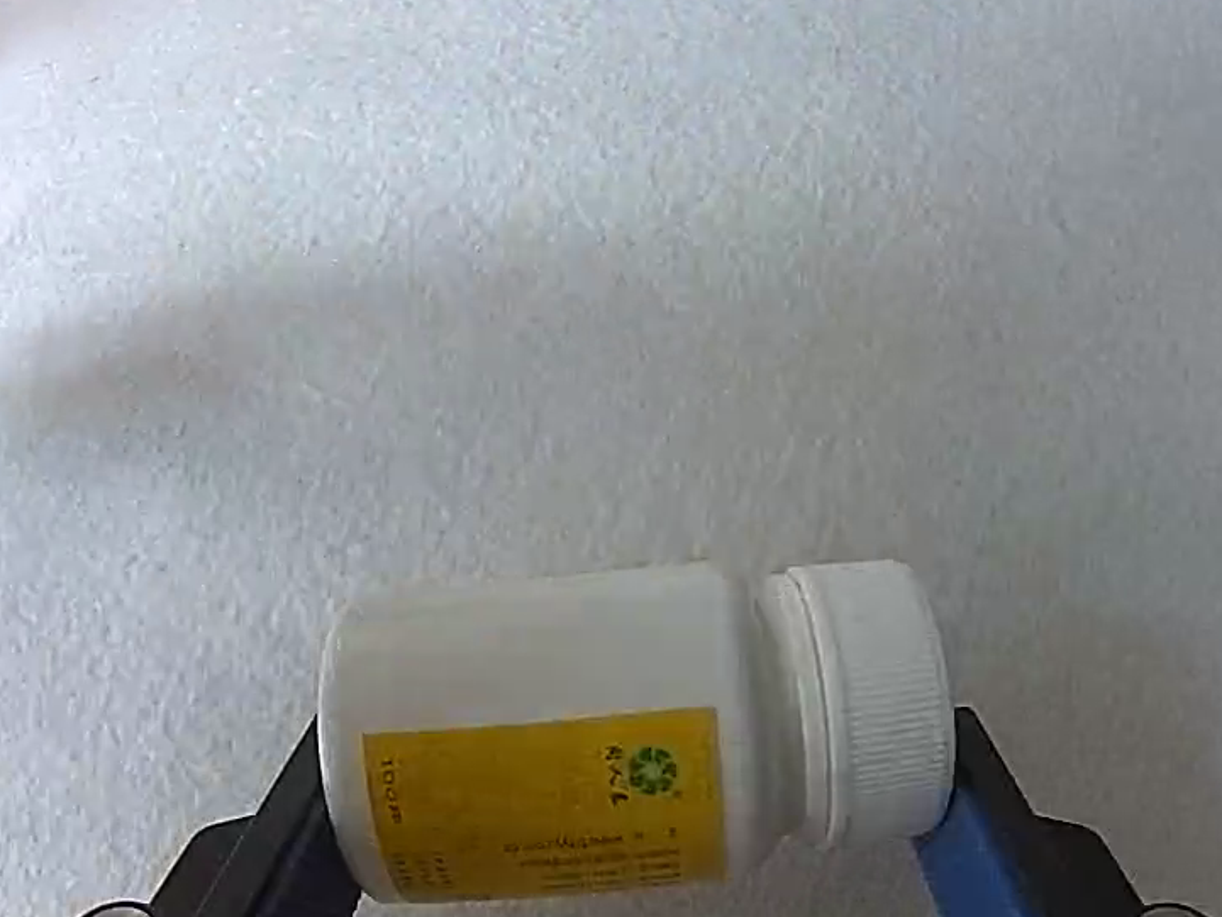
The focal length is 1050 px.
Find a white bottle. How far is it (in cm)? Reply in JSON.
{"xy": [649, 722], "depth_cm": 9.4}
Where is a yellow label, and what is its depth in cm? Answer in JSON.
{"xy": [546, 807], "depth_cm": 9.3}
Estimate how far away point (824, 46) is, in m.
0.212
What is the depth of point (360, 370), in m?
0.182
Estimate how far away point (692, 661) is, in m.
0.097
